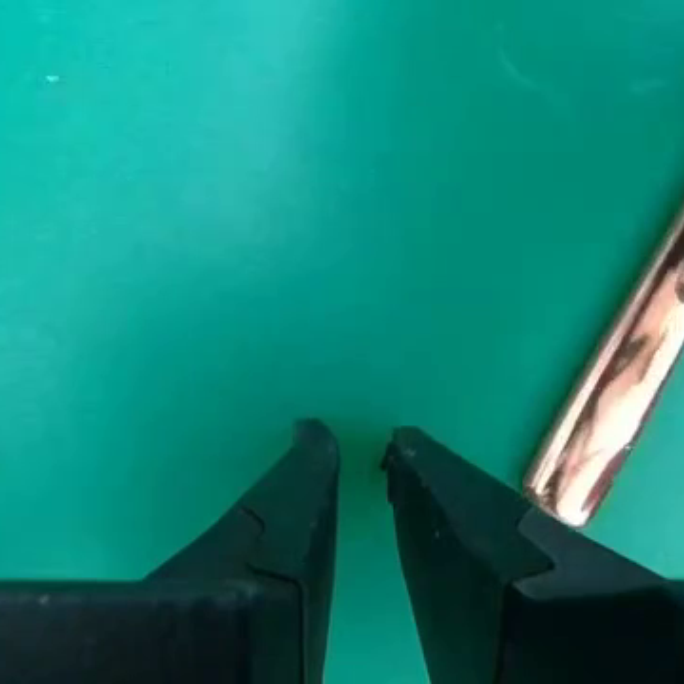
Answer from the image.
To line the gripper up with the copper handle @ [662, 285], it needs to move 5cm right.
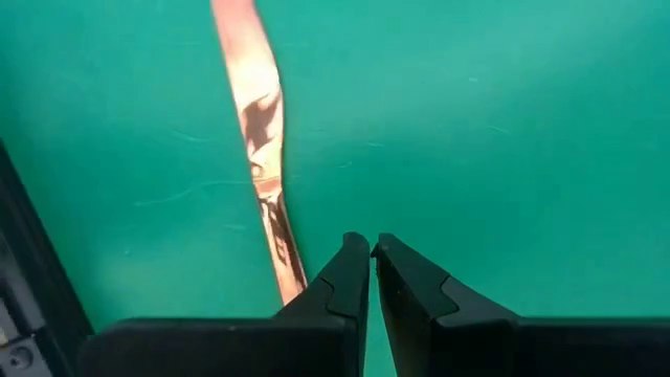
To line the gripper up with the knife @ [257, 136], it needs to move 4cm left.
